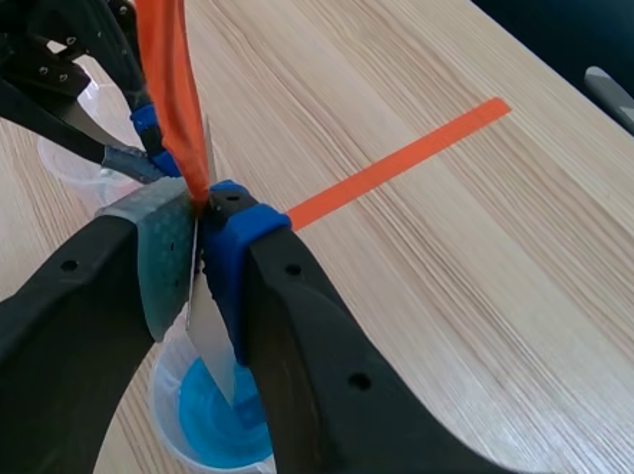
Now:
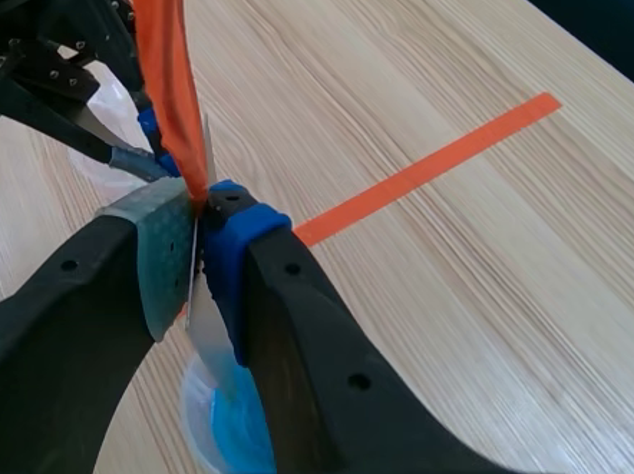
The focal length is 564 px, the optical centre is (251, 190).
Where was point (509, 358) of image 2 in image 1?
[460, 347]
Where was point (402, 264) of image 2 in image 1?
[361, 259]
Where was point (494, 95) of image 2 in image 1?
[449, 99]
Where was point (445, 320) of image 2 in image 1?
[400, 312]
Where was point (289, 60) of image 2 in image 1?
[255, 64]
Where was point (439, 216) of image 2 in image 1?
[396, 214]
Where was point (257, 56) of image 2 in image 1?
[224, 59]
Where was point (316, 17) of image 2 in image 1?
[281, 22]
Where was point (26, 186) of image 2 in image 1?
out of view
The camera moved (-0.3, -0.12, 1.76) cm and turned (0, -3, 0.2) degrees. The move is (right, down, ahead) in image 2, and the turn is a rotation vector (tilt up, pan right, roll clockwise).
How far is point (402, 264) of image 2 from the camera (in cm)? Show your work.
Match in image 1: (361, 259)
Lens distortion: small
Corrected for the turn = (361, 259) rotated by (0, 3, -0.2) degrees = (392, 259)
Shift in x = 392 − 402 = -10 px
Pixels from centre = 392 − 251 = 141 px
Depth = (focal length × move right − pixels from centre × move ahead) ÷ shift = (564 × (-0.3) − 141 × 1.76) ÷ (-10) = (-169.2 − 248.16) ÷ (-10) = -417.36 ÷ (-10) = 41.7 cm
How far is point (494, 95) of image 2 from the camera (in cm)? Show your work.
Match in image 1: (449, 99)
Lens distortion: small
Corrected for the turn = (449, 99) rotated by (0, 3, -0.2) degrees = (482, 96)
Shift in x = 482 − 494 = -12 px
Pixels from centre = 482 − 251 = 231 px
Depth = (focal length × move right − pixels from centre × move ahead) ÷ shift = (564 × (-0.3) − 231 × 1.76) ÷ (-12) = (-169.2 − 406.56) ÷ (-12) = -575.76 ÷ (-12) = 48.0 cm
